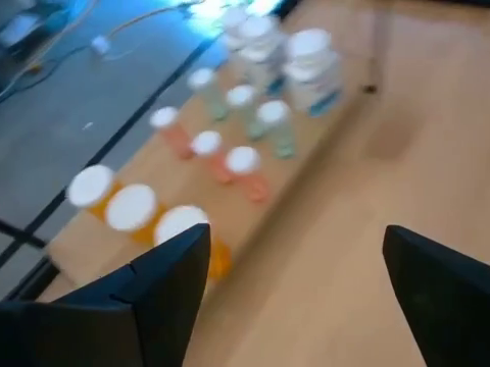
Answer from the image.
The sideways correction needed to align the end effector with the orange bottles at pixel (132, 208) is 13cm left.
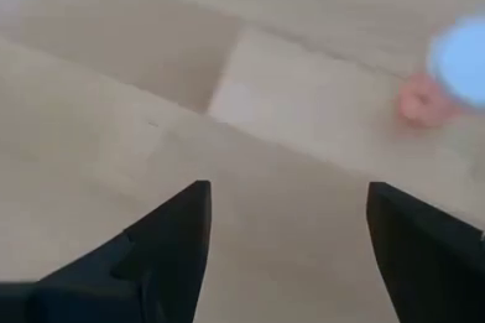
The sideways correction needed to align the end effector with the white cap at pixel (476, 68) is 5cm right.
